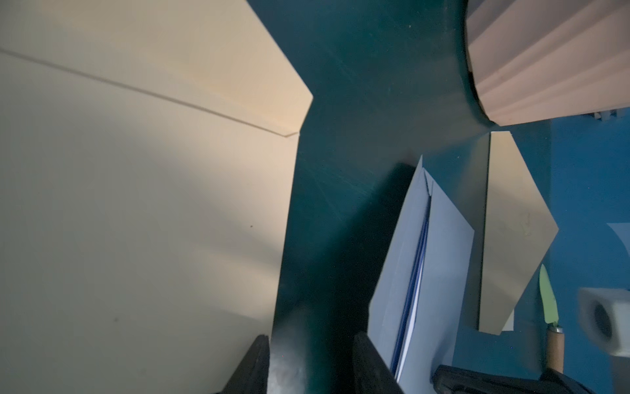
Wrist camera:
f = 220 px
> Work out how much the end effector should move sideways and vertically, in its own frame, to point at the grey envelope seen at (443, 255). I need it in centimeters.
right 10.6 cm and down 2.2 cm
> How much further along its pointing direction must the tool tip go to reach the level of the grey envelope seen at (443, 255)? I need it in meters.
0.080 m
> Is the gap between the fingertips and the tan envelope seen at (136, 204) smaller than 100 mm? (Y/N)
Y
